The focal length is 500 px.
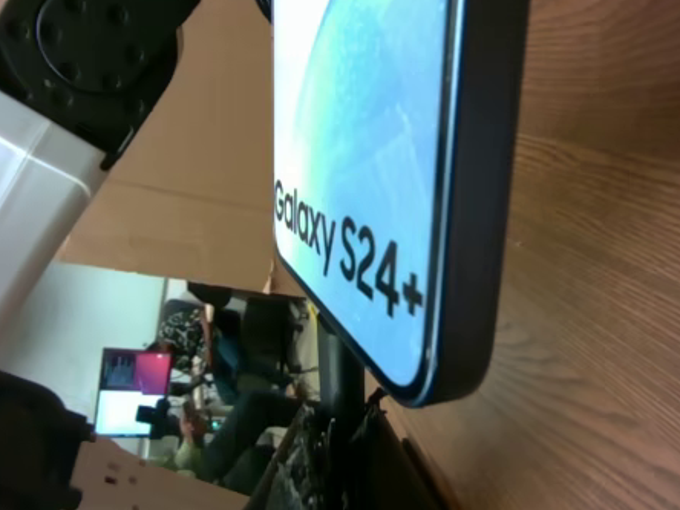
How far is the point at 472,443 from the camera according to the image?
1.549ft

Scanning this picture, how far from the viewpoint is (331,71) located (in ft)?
0.24

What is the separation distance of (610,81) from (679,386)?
0.23 meters

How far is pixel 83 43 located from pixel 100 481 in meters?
0.25

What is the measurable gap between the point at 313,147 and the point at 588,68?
0.40m

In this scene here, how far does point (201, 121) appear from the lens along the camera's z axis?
0.81 m

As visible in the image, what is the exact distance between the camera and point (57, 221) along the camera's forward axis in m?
0.22

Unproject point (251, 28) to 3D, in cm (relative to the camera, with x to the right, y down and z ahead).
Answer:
(-13.9, -36.1, 78.9)

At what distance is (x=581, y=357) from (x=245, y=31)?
68.8cm

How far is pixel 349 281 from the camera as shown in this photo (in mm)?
68

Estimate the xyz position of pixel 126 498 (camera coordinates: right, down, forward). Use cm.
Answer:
(-13.1, 14.9, 30.8)

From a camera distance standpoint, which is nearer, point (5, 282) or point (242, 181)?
point (5, 282)

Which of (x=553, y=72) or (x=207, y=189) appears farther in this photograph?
(x=207, y=189)

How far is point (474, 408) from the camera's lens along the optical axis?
0.48 meters

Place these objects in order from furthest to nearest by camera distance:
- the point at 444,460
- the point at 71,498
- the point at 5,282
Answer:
1. the point at 444,460
2. the point at 71,498
3. the point at 5,282

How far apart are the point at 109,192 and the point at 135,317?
3.42 m

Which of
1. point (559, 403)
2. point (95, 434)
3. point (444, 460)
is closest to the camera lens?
point (95, 434)

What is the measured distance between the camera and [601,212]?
1.209 feet

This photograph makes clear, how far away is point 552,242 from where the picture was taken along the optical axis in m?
0.41

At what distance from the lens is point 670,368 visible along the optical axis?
0.984ft

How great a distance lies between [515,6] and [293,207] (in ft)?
0.20

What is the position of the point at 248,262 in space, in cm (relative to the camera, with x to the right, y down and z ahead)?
(-16.2, 1.3, 89.6)

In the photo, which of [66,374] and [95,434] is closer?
[95,434]
